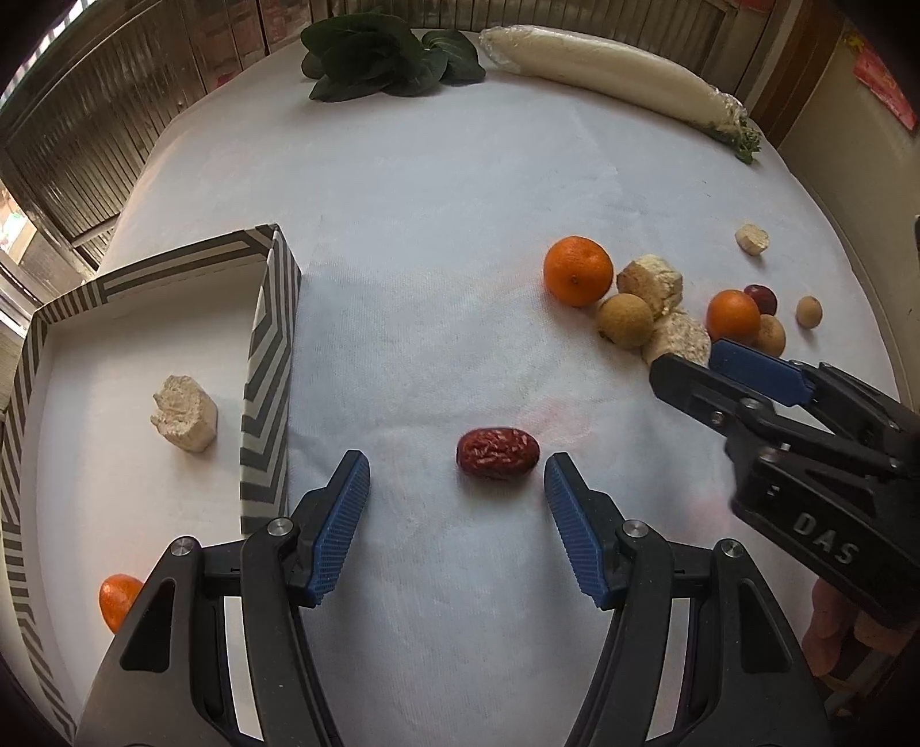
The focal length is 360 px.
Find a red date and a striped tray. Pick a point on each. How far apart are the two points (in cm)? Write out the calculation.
Red date: at (487, 452), depth ~ 11.6 cm
Striped tray: at (263, 450), depth ~ 10.3 cm
Offset across the image ~ 7.4 cm
Depth offset = 11.6 - 10.3 = 1.3 cm
Straight-line distance = sqrt(offset across the image**2 + depth offset**2) = sqrt(7.4**2 + 1.3**2) = 7.5 cm
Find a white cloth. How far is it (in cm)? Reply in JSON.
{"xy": [420, 216], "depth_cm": 17.2}
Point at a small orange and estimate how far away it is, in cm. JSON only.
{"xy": [576, 265], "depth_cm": 13.7}
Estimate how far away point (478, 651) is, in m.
0.101
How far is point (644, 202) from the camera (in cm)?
19.3
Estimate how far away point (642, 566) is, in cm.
6.2
